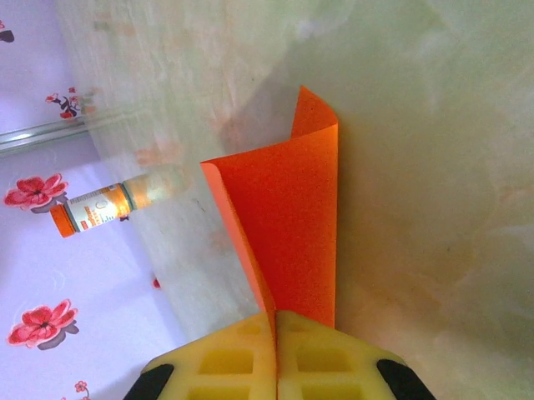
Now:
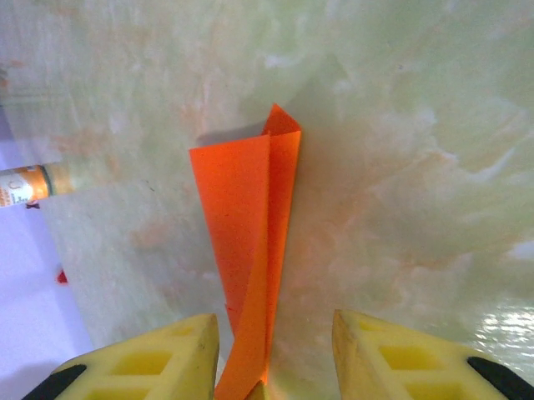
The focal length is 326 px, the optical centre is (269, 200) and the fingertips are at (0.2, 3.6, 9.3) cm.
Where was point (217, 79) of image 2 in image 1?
[240, 71]
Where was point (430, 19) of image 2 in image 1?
out of view
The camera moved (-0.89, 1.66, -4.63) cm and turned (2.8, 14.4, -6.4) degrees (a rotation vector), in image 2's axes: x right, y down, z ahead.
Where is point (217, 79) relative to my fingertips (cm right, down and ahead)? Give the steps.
In image 1: (240, 71)
Lens distortion: small
With the camera's turn undone = (240, 71) rotated by (-2.8, -14.4, 6.4) degrees = (170, 76)
Disparity in x = 170 - 217 = -47 px
Pixels from centre = 170 - 269 = -99 px
Depth = (focal length * move right - pixels from centre * move ahead) / disparity = (326 * (-0.89) - (-99) * (-4.63)) / (-47) = (-290.14 - 458.37) / (-47) = -748.51 / (-47) = 15.9 cm
Right of the camera = (x - centre x) * depth / focal length = (217 - 269) * 15.9 / 326 = -2.5 cm
Down from the camera = (y - centre y) * depth / focal length = (79 - 200) * 15.9 / 326 = -5.9 cm
From the fingertips = (right, down, depth) - fingertips = (-2.5, -5.9, 15.9) - (0.2, 3.6, 9.3) = (-2.7, -9.5, 6.6) cm
Would closing now pinch that exact spot? no
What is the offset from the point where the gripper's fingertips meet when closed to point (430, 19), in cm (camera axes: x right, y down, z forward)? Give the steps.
In image 1: out of view, so can't triangulate
Depth by eye ≈ 9.1 cm
Right of the camera = (x - centre x) * depth / focal length = (430 - 269) * 9.1 / 326 = 4.5 cm
Down from the camera = (y - centre y) * depth / focal length = (19 - 200) * 9.1 / 326 = -5.1 cm
From the fingertips = (right, down, depth) - fingertips = (4.5, -5.1, 9.1) - (0.2, 3.6, 9.3) = (4.3, -8.7, -0.2) cm
Would closing now pinch that exact spot? no
